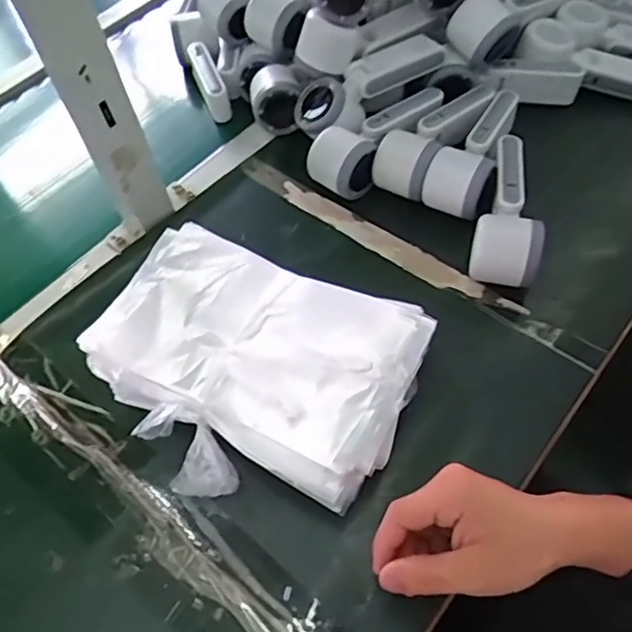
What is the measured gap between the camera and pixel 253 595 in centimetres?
41.2

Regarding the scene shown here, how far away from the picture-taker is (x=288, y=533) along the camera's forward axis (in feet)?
1.43

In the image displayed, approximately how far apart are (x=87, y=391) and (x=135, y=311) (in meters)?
0.09

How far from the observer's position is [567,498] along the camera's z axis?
0.40m

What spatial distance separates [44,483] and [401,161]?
424mm

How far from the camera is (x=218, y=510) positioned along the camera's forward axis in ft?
1.44

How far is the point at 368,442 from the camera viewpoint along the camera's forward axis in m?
0.42

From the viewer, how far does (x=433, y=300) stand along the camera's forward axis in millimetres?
545

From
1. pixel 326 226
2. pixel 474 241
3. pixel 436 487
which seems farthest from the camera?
pixel 326 226

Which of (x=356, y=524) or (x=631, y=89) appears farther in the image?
(x=631, y=89)

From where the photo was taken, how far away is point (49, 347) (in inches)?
20.64

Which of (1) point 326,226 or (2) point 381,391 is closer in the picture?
(2) point 381,391

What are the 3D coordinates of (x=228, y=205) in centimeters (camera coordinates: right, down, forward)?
(-9.0, -11.4, 62.4)

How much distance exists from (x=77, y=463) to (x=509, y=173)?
449 millimetres

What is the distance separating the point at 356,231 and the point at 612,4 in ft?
1.42

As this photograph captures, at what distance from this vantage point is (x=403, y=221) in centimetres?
58.6

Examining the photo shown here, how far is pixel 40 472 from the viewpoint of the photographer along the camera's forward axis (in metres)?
0.47

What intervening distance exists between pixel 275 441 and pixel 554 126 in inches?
19.15

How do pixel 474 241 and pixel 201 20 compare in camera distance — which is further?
pixel 201 20

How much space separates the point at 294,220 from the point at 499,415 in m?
0.27

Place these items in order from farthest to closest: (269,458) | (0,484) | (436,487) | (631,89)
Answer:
(631,89) > (0,484) > (269,458) > (436,487)

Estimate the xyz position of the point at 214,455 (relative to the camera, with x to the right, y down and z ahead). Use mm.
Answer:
(-73, 100, 431)

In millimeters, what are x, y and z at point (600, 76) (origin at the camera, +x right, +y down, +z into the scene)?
(309, -261, 656)
